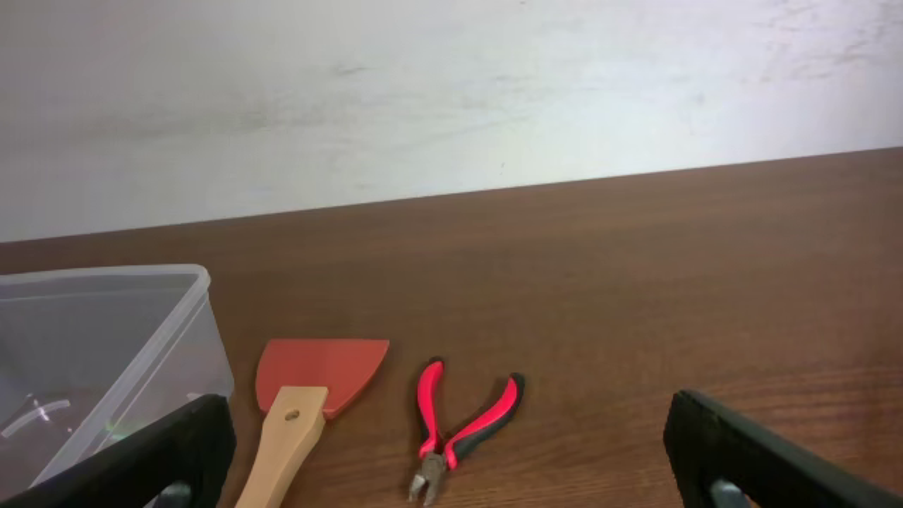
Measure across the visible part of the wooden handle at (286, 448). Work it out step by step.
Real size ≈ 3.1 cm
Edges: (259, 439), (306, 456)
Size in the image = sqrt((306 - 259)^2 + (456 - 439)^2) = 50 px
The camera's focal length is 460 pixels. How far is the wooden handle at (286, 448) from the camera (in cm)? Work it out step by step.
Depth = focal length * real size / size in the image = 460 * 3.1 / 50 = 28.5 cm
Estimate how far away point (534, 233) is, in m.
0.522
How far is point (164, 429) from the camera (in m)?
0.075
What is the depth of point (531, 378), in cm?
33.4
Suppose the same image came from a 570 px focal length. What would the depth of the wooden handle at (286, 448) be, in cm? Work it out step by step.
Depth = focal length * real size / size in the image = 570 * 3.1 / 50 = 35.3 cm
